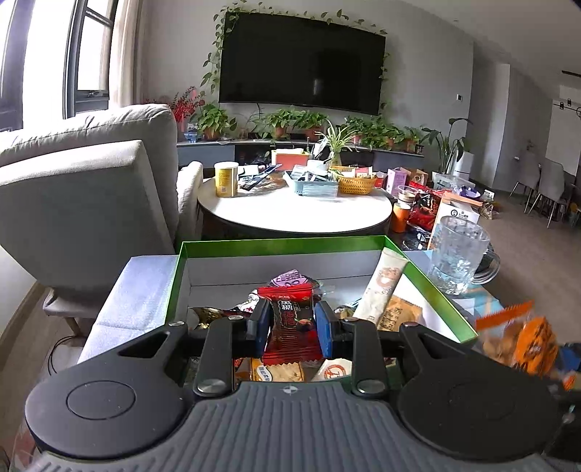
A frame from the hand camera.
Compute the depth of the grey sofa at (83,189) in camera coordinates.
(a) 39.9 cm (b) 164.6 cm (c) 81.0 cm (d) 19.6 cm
(a)
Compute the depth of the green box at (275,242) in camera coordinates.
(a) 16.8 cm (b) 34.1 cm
(b)
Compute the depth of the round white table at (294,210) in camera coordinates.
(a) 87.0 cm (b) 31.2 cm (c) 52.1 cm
(a)
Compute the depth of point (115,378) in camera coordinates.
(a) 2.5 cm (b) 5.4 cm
(b)
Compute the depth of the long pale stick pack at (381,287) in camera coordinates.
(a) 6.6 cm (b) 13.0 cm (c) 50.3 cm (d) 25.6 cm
(d)
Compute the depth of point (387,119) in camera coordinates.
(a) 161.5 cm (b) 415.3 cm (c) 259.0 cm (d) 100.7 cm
(c)
